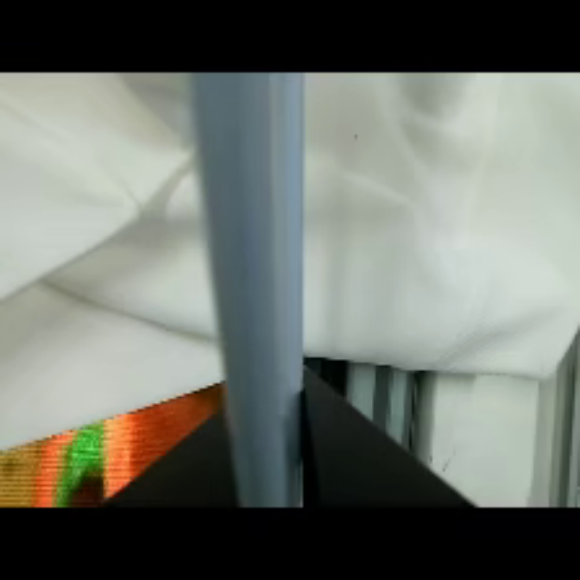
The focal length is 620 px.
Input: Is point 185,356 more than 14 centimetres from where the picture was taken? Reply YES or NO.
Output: YES
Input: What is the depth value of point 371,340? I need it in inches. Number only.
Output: 10.5
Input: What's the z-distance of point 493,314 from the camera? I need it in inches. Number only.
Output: 10.6
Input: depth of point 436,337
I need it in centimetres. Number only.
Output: 26.6
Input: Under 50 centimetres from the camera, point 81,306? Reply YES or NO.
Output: YES
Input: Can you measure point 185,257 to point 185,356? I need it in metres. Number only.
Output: 0.044
